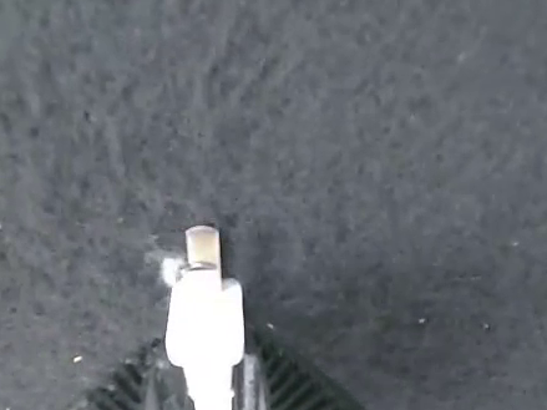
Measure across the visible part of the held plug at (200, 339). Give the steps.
True size: about 1.5 cm
Edge pixels: (165, 341), (243, 337)
Apparent size = sqrt((243 - 165)^2 + (341 - 337)^2) = 78 px
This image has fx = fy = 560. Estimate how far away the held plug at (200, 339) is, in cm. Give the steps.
Distance from the camera = focal length * true size / apparent size = 560 * 1.5 / 78 = 10.8 cm
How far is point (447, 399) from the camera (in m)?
0.126
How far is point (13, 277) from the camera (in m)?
0.119
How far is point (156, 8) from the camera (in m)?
0.091
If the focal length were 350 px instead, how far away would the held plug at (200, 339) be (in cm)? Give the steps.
Distance from the camera = focal length * true size / apparent size = 350 * 1.5 / 78 = 6.7 cm
